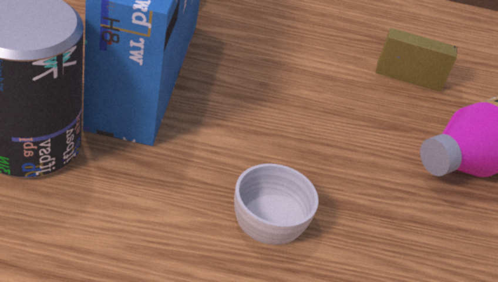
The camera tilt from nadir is 48 degrees.
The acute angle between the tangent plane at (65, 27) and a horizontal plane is 0 degrees.
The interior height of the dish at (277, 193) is 2.2 cm.
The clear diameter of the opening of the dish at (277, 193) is 5.3 cm.
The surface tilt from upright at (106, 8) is 0 degrees.
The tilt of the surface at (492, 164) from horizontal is 89 degrees.
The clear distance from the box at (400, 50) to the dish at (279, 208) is 18.9 cm.
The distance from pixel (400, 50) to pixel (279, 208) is 21.5 cm.
